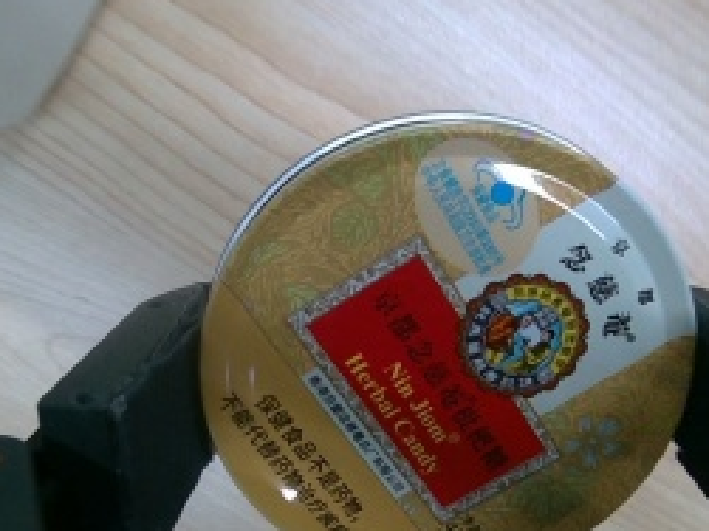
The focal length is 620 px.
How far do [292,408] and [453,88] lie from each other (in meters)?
0.13

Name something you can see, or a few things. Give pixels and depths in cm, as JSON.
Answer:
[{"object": "round candy tin", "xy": [447, 345], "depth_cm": 7.2}]

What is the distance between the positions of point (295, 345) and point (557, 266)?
0.103ft

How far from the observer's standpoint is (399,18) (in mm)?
178

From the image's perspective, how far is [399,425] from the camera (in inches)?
2.94

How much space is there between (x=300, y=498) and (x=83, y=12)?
14.8 centimetres

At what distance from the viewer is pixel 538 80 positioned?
0.18 m

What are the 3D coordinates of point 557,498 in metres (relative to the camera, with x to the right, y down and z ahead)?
(0.027, 0.031, 0.078)

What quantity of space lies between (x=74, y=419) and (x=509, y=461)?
0.05m

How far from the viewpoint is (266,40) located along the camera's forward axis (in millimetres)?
180

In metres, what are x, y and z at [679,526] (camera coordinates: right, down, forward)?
(0.116, 0.093, 0.209)

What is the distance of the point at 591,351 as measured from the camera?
72mm

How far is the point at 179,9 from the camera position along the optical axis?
0.18 meters

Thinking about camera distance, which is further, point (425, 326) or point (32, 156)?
point (32, 156)

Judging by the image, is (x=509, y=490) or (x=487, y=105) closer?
(x=509, y=490)

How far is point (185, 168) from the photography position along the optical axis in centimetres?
18.8

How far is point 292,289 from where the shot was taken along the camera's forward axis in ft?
0.23
